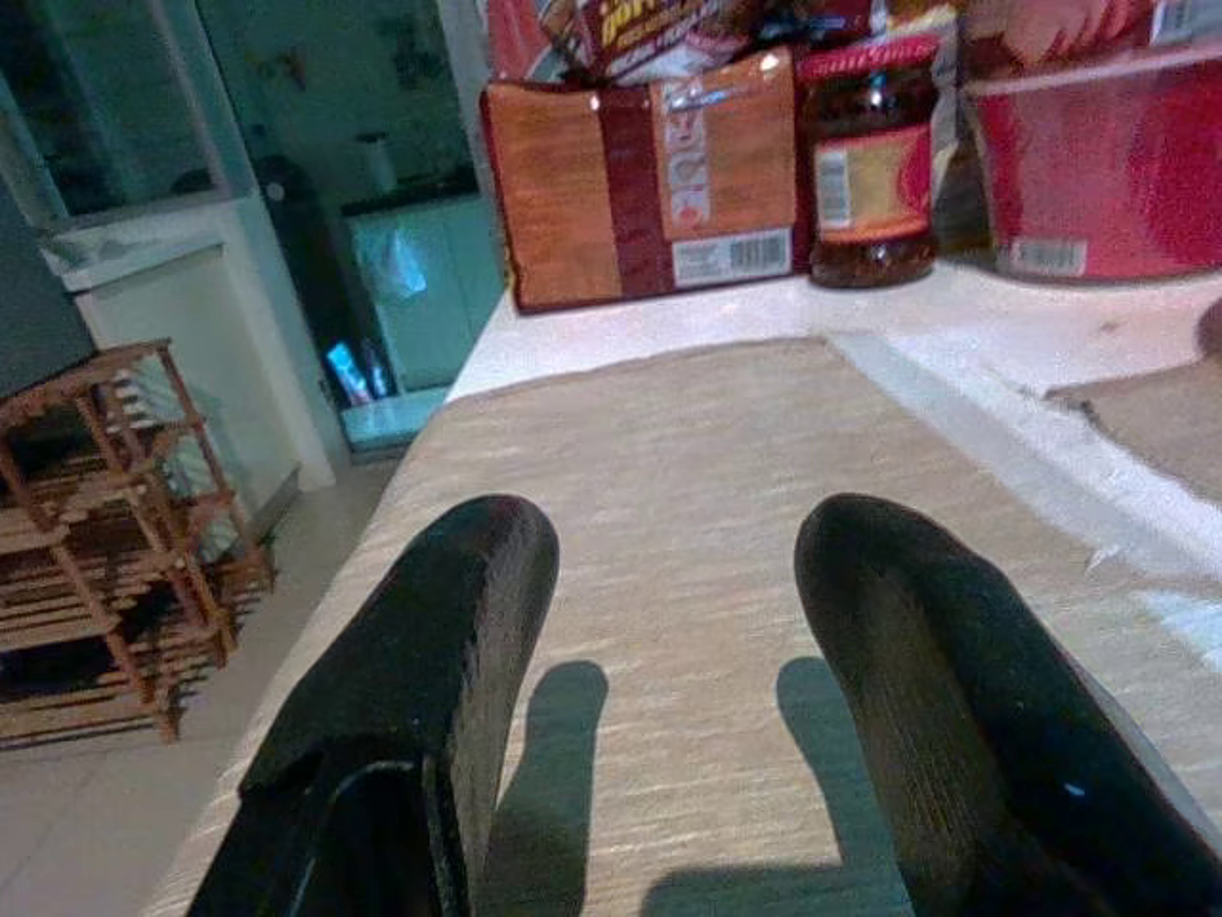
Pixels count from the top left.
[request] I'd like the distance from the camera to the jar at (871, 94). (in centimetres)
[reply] 34.8cm
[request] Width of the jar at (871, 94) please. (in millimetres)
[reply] 56mm
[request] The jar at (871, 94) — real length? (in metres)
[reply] 0.108m
